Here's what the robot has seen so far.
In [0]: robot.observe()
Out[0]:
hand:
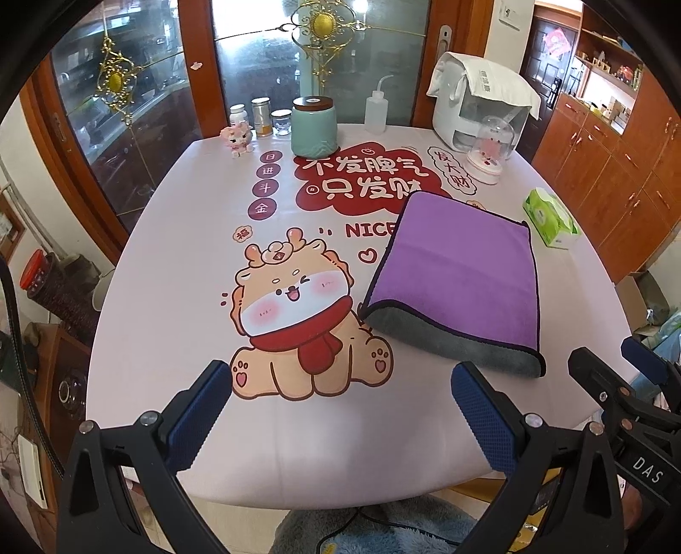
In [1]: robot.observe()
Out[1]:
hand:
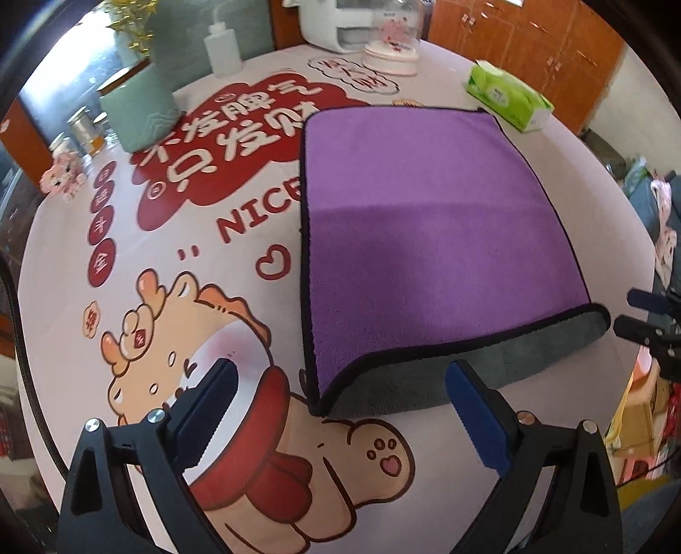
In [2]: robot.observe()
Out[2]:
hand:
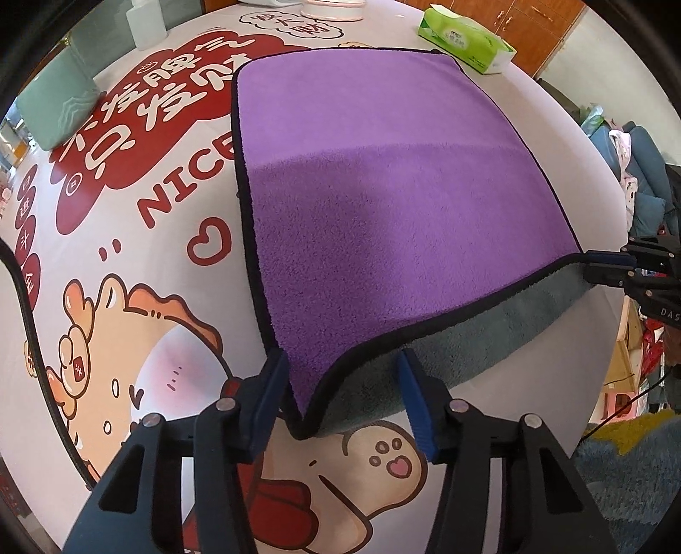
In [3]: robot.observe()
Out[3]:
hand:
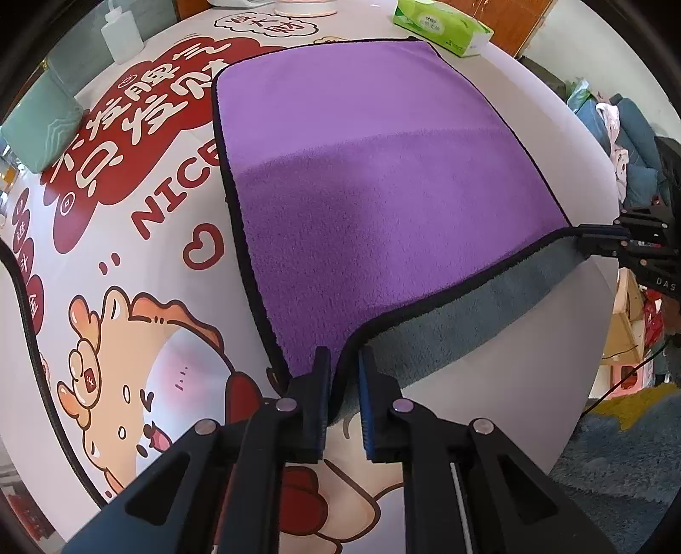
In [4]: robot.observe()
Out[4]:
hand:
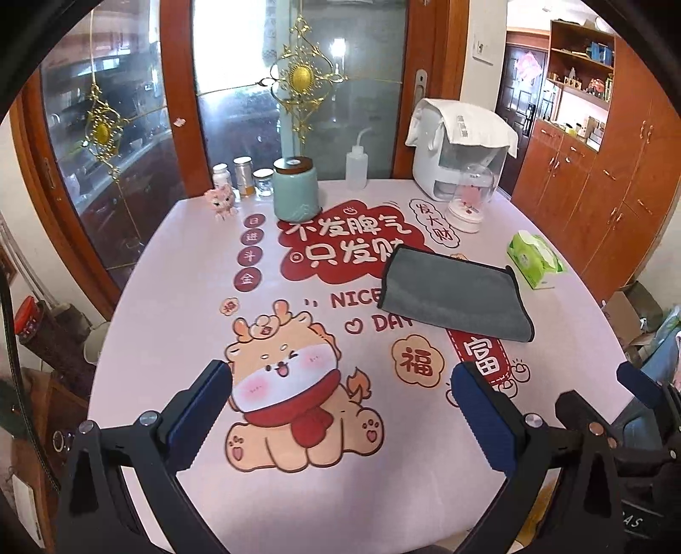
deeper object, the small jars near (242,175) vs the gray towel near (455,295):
The small jars.
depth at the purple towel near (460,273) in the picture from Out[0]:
39.3 cm.
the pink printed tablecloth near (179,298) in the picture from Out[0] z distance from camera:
35.8 cm.
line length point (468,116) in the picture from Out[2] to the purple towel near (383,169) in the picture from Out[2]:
14.2 cm.
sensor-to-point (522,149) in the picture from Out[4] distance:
212.8 cm.
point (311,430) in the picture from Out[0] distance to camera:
27.3 cm.
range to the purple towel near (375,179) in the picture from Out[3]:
16.6 cm.
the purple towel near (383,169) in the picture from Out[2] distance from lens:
16.4 cm.
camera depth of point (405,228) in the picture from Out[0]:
43.9 cm.
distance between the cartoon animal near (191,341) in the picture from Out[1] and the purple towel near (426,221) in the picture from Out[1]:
21.6 cm.
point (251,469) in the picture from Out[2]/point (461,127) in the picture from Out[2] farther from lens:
Point (461,127) in the picture from Out[2].
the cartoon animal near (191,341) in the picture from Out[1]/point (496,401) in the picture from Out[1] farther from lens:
The cartoon animal near (191,341) in the picture from Out[1].
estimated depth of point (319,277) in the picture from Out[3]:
14.8 cm.
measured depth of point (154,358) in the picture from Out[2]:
12.2 cm.
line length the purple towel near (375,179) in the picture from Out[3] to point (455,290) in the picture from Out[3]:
9.0 cm.
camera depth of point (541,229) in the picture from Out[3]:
17.8 cm.
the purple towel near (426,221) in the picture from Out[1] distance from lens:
21.2 cm.
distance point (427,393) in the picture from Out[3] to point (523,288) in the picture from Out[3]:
10.3 cm.
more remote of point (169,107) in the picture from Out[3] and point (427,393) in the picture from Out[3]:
Point (169,107) in the picture from Out[3].
